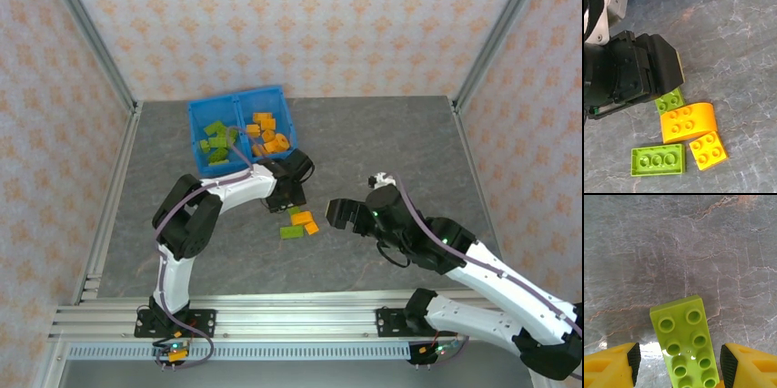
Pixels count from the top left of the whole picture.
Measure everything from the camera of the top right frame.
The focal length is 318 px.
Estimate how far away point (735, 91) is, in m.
0.344
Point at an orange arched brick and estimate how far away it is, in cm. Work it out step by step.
Location: (688, 121)
Endpoints: (661, 128), (714, 116)
Span in pixels = √((714 - 661)² + (128 - 116)²) = 54 px
True span ≈ 6.0 cm
Depth = focal length · true span / span in pixels = 318 · 6.0 / 54 = 35.3 cm
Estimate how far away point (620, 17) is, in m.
0.318
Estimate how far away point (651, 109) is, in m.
0.389
